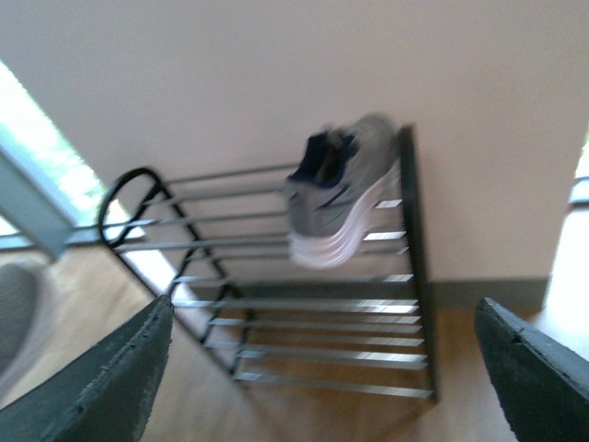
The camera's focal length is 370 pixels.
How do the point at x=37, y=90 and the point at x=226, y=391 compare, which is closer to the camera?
point at x=37, y=90

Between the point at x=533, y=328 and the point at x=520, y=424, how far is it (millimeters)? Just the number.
22

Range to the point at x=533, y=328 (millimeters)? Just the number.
84

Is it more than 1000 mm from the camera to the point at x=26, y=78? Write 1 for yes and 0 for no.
0

